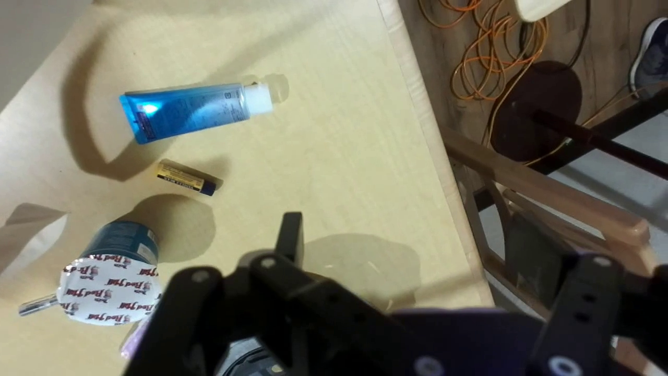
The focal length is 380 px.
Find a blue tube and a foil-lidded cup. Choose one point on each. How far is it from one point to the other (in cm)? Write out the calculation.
Blue tube: pixel (182, 112), depth ≈ 39.1 cm
Foil-lidded cup: pixel (109, 290), depth ≈ 39.1 cm
Offset in the image plane ≈ 19.6 cm
Depth offset = 39.1 − 39.1 = 0.0 cm
Distance = √(offset in the image plane² + depth offset²) = √(19.6² + 0.0²) = 19.6 cm
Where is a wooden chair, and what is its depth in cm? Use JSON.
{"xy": [548, 183], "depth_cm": 66.8}
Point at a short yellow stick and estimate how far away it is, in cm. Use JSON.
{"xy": [180, 177], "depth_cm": 42.7}
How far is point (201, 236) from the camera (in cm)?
48.4
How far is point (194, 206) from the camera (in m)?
0.464
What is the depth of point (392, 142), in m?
0.487
